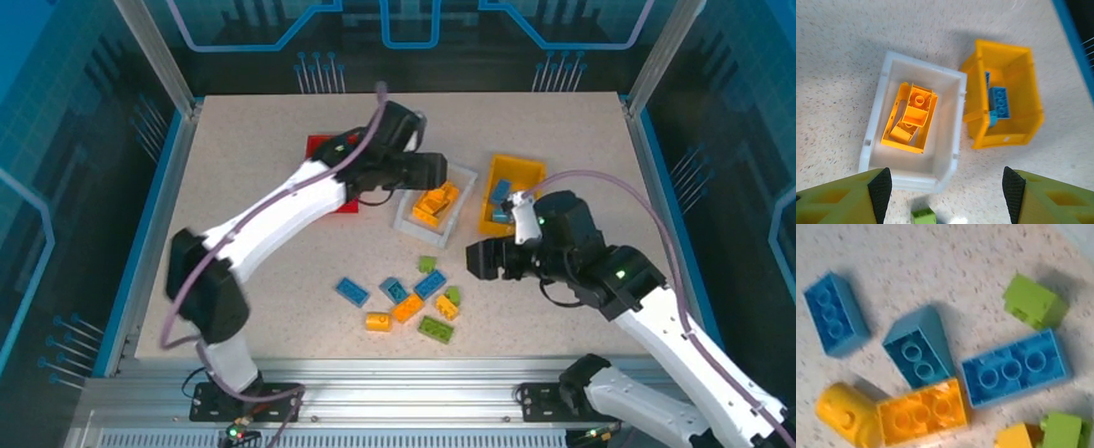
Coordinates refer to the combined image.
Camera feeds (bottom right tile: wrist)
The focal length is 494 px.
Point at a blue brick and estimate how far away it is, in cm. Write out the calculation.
Location: (1016, 368)
Opposite edges: (1008, 344), (1024, 394)
Apparent size = √((1024 − 1008)² + (394 − 344)²) = 52 px
Physical size ≈ 3.4 cm
Distance from the camera = focal length × physical size ÷ apparent size = 494 × 3.4 ÷ 52 = 32.3 cm
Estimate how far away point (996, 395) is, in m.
0.318
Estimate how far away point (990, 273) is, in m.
0.358
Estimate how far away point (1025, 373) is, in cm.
30.9
